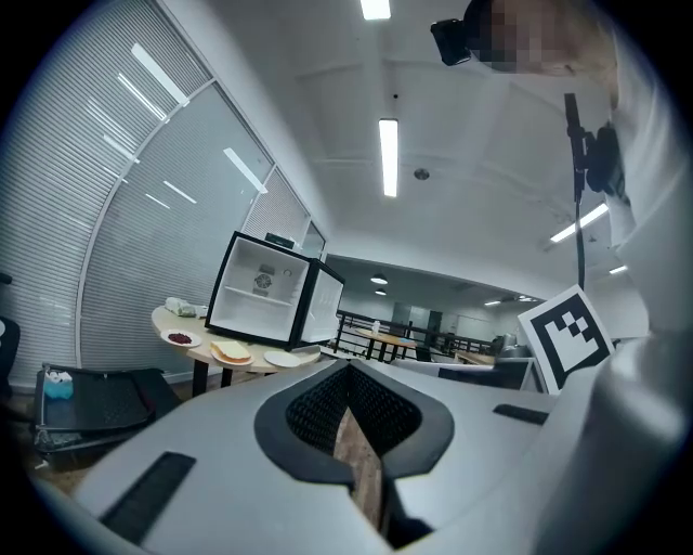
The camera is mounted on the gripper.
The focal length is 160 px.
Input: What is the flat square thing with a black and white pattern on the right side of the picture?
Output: It is a printed fiducial marker, like an ArUco tag.
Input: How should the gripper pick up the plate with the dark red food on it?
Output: Grip it gently by the rim and keep it level so the food doesn't spill.
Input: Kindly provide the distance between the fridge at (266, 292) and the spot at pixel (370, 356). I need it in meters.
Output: 2.33
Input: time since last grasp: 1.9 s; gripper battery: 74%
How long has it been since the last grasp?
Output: 1.9 s
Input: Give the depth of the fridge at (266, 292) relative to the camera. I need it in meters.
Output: 0.92
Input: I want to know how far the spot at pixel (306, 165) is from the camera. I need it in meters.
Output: 2.22
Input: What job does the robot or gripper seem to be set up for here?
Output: Probably putting food in a fridge
